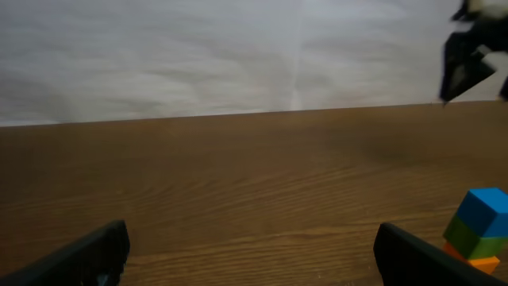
Query: does the gripper need to shift right to line up with the blue cube seen at (486, 210)
Yes or no?
Result: Yes.
Query: How far away from the viewer does the blue cube seen at (486, 210) sit?
Result: 202 mm.
